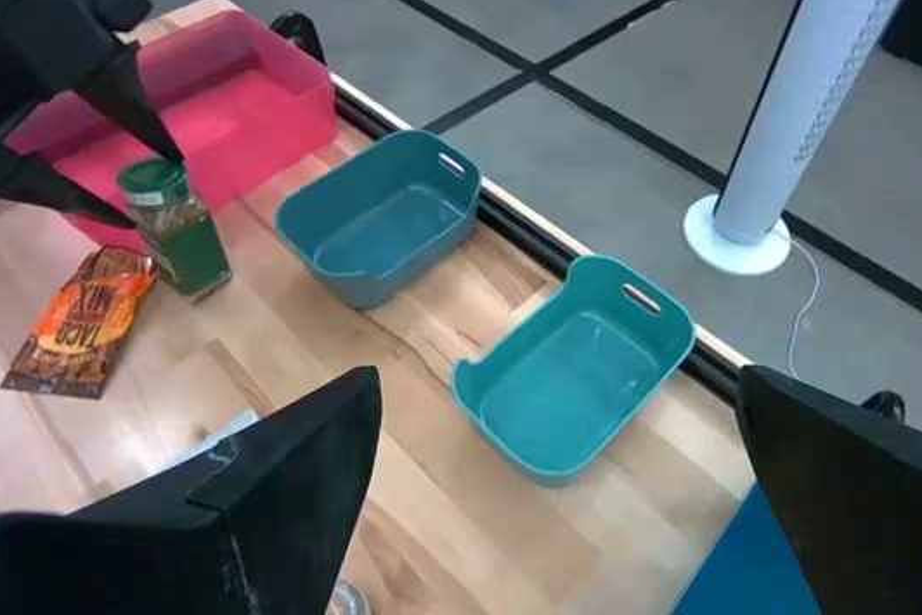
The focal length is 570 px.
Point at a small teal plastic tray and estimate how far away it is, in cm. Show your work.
Location: (565, 380)
Edges: (528, 317), (630, 418)
Apparent size = √((630 - 528)² + (418 - 317)²) = 144 px
True size ≈ 10.2 cm
Distance from the camera = focal length × true size / apparent size = 570 × 10.2 / 144 = 40.4 cm
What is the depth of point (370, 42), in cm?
220.4
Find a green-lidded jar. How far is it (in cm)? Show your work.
Location: (172, 219)
Edges: (146, 159), (206, 293)
Apparent size = √((206 - 146)² + (293 - 159)²) = 147 px
True size ≈ 11.2 cm
Distance from the camera = focal length × true size / apparent size = 570 × 11.2 / 147 = 43.4 cm
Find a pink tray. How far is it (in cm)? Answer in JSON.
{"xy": [238, 87], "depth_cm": 62.1}
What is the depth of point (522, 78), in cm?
206.6
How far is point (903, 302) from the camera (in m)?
1.501
